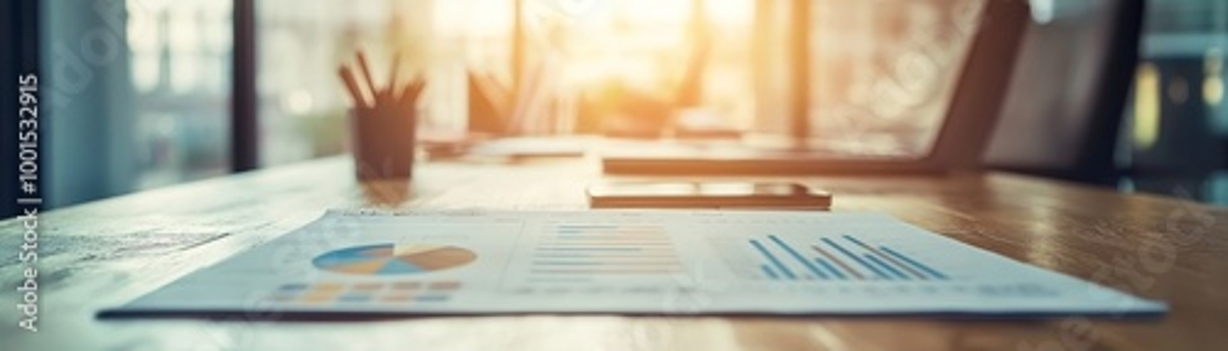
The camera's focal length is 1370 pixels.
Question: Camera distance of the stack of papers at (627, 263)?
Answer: About 38.6 cm.

